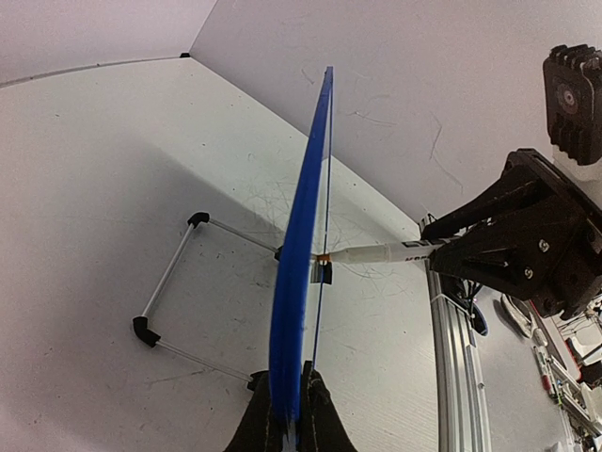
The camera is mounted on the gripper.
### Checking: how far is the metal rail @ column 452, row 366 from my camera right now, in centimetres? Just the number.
38.9

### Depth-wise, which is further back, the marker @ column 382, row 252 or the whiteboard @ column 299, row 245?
marker

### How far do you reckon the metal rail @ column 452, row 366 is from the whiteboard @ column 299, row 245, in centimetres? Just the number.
44.8

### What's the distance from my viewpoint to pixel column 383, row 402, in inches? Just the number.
11.6

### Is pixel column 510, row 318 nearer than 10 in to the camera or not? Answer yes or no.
No

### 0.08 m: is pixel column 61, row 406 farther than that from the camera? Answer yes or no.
Yes

